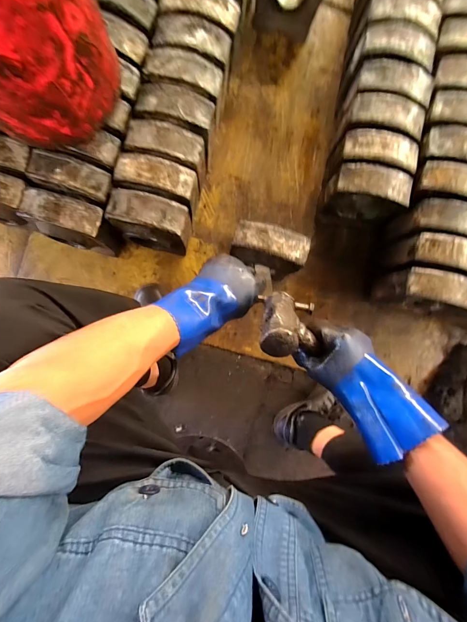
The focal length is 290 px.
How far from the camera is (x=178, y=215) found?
59.2 centimetres

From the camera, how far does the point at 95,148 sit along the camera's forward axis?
0.585 meters

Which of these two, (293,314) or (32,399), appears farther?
(293,314)

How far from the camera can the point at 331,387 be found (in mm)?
388

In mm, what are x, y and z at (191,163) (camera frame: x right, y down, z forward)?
(-85, -304, 599)

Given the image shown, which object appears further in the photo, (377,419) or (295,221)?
(295,221)

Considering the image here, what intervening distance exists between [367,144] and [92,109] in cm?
54.6

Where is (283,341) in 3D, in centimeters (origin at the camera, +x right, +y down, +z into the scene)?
(6.1, 3.7, 35.4)

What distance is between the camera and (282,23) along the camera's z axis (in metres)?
0.772

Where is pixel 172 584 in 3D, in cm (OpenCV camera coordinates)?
(-3.8, 16.8, 17.8)

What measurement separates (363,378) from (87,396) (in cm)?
31.6

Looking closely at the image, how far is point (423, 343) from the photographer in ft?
2.681

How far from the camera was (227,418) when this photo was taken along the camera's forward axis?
767 mm

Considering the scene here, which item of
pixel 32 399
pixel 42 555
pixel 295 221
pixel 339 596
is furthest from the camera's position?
pixel 295 221

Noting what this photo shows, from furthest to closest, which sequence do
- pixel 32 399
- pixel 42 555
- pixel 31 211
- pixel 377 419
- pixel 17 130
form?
pixel 31 211
pixel 17 130
pixel 377 419
pixel 32 399
pixel 42 555

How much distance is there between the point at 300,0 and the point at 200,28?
0.322m

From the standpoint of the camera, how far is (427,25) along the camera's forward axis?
0.643 meters

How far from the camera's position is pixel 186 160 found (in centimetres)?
59.2

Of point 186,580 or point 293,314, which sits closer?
point 186,580

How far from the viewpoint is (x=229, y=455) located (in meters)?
0.655

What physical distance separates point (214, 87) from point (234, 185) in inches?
8.73

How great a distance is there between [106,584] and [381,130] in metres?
0.807

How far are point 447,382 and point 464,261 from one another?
0.350m
